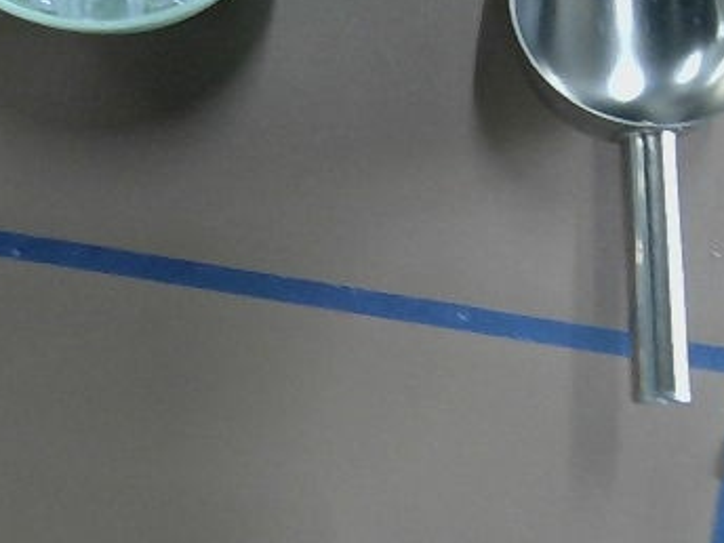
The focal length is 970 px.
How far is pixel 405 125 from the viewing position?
0.375 meters

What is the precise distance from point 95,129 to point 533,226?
6.70 inches

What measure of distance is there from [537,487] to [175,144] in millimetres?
191

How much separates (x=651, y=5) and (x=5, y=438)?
28.4cm

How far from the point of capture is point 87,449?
0.362 meters

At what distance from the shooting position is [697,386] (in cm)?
38.2

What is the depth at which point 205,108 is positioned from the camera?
368mm

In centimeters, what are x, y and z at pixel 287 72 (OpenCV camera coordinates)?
(-2.8, -7.6, 37.1)

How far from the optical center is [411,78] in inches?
14.78

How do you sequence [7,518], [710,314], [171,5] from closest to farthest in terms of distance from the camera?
[171,5]
[7,518]
[710,314]

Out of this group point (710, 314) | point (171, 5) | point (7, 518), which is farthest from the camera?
point (710, 314)

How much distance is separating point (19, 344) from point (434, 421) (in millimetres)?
158

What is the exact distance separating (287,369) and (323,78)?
11.1 cm

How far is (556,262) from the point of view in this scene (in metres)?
0.379

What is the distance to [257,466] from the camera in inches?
14.44

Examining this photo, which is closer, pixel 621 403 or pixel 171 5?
pixel 171 5

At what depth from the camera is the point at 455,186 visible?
0.376 meters

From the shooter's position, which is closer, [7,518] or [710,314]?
[7,518]

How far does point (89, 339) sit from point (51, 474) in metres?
0.052

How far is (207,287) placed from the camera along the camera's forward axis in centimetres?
36.7

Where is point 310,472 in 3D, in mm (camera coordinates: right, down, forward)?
(-20, 76, 368)

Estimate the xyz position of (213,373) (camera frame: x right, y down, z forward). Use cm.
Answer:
(-5.6, 3.9, 36.6)
